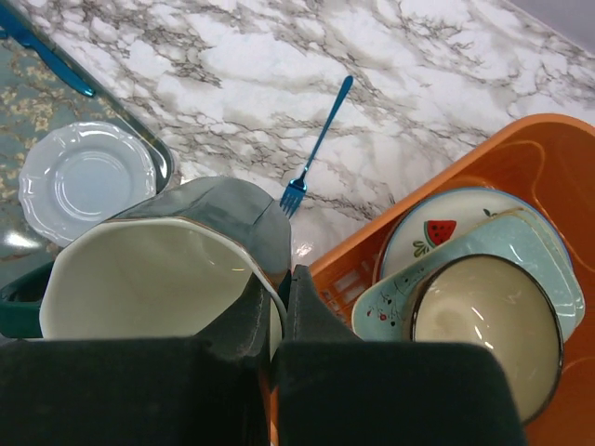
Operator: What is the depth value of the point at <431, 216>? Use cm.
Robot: The estimated depth of the point at <431, 216> from the camera is 38.0 cm.
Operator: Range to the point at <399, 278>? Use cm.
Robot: The range from the camera to the point at <399, 278> is 32.2 cm.
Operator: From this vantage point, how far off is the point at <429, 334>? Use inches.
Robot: The estimated depth of the point at <429, 334> from the camera is 12.4 in.
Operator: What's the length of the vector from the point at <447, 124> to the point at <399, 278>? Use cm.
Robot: Measured in 3D, the distance from the point at <447, 124> to the point at <399, 278> is 27.4 cm.
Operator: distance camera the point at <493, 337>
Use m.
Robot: The point at <493, 337> appears at a camera distance of 0.313 m.
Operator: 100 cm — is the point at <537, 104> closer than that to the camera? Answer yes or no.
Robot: yes
